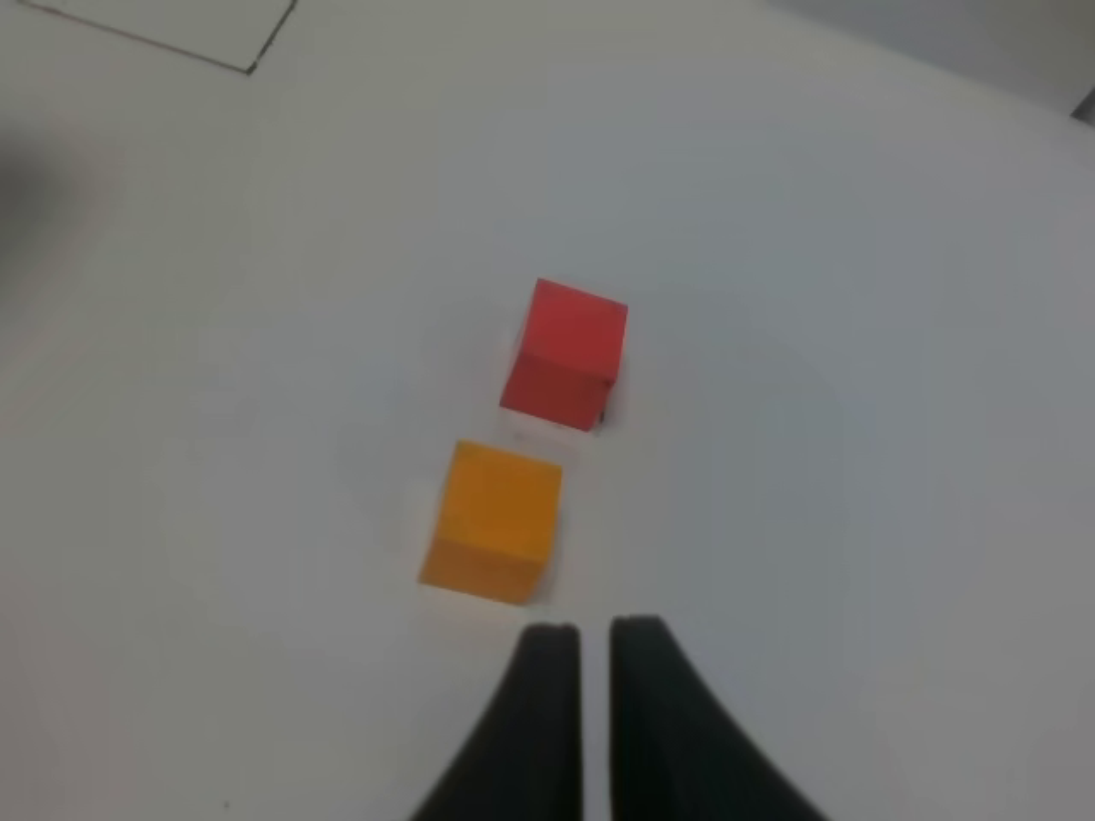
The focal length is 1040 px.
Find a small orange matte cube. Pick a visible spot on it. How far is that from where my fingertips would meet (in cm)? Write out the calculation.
Where the fingertips would meet: at (572, 671), depth ≈ 12.0 cm
Small orange matte cube: at (500, 505), depth ≈ 35.6 cm
Ahead = object depth - fingertip depth = 35.6 - 12.0 = 23.6 cm
Right of the fingertips ≈ -2.0 cm
Down from the fingertips ≈ 0.2 cm
Straight-line distance = √(ahead² + right² + down²) = √(23.6² + (-2.0)² + 0.2²) = 23.7 cm
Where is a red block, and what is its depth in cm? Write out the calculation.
Location: (565, 375)
Edges: (549, 419), (588, 293)
Size in pixels = √((588 - 549)² + (419 - 293)²) = 132 px
Physical size ≈ 5.4 cm
Depth = focal length × physical size / size in pixels = 1040 × 5.4 / 132 = 42.5 cm
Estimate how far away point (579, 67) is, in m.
0.580
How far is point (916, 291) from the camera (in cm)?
54.6
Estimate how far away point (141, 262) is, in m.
0.423
